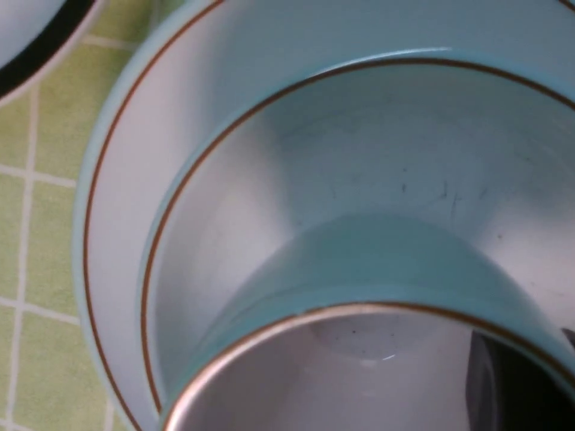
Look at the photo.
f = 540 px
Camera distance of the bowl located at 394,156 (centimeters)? Around 15.0 centimeters.
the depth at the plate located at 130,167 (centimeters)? 15.9 centimeters from the camera.
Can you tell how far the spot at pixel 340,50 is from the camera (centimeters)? The spot at pixel 340,50 sits about 14.4 centimeters away.
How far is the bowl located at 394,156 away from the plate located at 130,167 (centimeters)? The distance is about 7.5 centimeters.
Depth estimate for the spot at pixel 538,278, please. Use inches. The depth is 5.7 inches.
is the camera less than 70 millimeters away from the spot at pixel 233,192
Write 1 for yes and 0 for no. 0
